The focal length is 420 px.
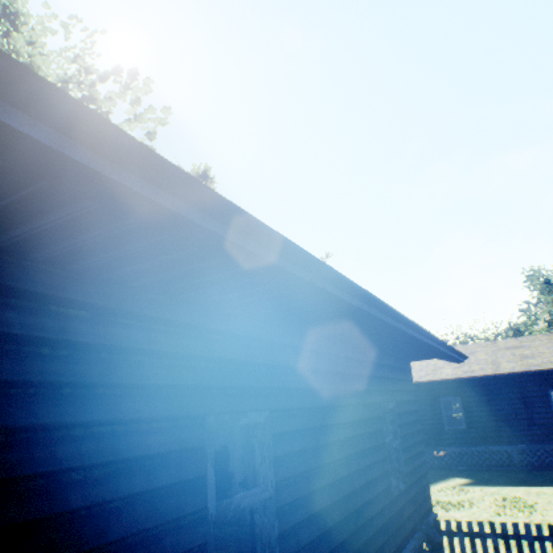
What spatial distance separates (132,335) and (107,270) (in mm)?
529

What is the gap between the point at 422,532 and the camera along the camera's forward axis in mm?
7968

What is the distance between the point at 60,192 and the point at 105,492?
71.7 inches

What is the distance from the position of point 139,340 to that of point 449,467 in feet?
74.1

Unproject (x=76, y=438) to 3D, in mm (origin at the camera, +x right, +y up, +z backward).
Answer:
(-1165, -947, -2471)

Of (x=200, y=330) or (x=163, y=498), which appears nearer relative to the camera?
(x=163, y=498)

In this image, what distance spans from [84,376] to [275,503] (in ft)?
8.06

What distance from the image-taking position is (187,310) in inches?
141

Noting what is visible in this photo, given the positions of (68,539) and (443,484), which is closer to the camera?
(68,539)

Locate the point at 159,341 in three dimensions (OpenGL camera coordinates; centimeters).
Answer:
(-88, -50, -322)

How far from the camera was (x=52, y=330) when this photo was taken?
8.20ft

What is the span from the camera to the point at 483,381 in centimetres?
2120

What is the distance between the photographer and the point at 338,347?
6.40 metres

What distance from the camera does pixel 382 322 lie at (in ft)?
14.5

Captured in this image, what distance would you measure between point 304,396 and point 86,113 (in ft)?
14.3

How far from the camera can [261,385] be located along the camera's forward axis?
431cm

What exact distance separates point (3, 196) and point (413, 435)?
944cm

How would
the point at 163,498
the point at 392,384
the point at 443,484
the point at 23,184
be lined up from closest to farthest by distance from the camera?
the point at 23,184 → the point at 163,498 → the point at 392,384 → the point at 443,484

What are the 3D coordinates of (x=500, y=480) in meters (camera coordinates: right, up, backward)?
(9.49, -8.66, -17.32)

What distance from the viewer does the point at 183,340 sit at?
3.44 m

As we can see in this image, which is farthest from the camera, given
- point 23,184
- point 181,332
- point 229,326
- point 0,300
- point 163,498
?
point 229,326

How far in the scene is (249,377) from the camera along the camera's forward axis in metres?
4.15

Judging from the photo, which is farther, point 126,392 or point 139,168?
point 126,392
